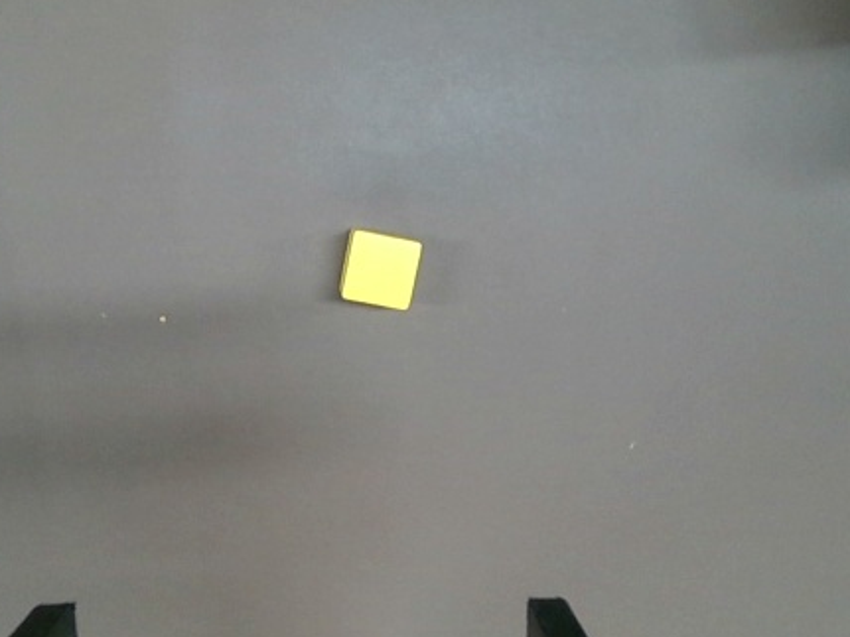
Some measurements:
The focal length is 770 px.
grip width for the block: 2.2 inches
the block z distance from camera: 21.9 inches
